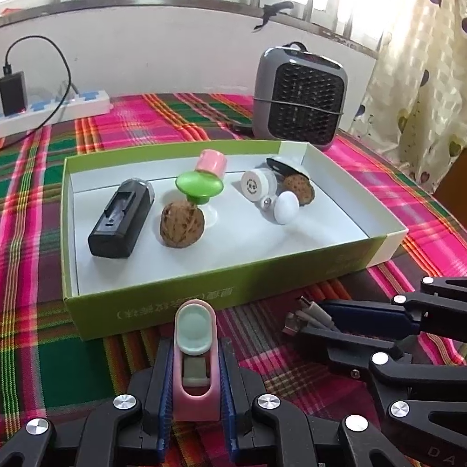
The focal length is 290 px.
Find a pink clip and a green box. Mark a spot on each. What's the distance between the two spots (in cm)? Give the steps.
Pink clip: pixel (190, 407), depth ≈ 9.6 cm
Green box: pixel (118, 310), depth ≈ 12.7 cm
Difference across the image ≈ 4.6 cm
Depth difference = 12.7 - 9.6 = 3.1 cm
Total distance = √(difference across the image² + depth difference²) = √(4.6² + 3.1²) = 5.5 cm
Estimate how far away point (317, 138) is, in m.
0.308
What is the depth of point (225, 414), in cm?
8.2
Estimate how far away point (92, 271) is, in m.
0.167
